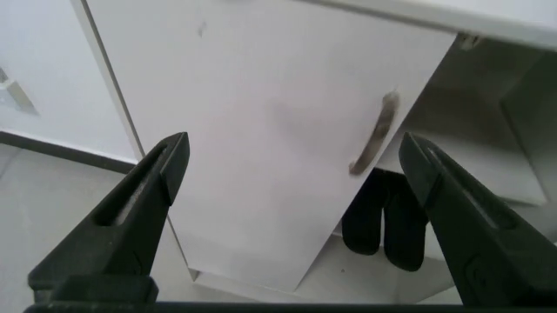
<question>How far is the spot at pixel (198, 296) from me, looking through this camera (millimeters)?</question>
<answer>I'd estimate 684 millimeters.</answer>
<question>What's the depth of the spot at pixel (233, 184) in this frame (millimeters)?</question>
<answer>Around 383 millimeters.</answer>
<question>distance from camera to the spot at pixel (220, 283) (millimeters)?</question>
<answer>Depth: 706 millimeters.</answer>
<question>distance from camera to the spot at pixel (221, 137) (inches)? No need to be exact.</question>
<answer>Somewhere near 13 inches.</answer>
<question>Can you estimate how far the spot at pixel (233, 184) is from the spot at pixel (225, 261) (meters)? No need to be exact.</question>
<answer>Roughly 0.29 meters in a straight line.</answer>
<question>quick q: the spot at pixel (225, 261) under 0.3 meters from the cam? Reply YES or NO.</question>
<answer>NO</answer>
